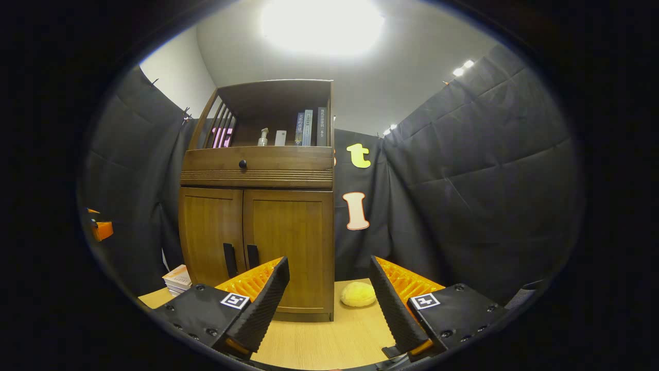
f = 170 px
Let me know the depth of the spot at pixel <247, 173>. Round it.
46 centimeters
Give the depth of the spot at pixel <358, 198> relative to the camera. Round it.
123 centimeters
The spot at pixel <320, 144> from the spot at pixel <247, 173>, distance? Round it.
32 centimeters
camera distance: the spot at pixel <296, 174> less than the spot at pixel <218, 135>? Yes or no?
yes
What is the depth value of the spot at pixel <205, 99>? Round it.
134 centimeters
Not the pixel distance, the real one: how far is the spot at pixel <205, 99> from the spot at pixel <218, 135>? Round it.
155 centimeters
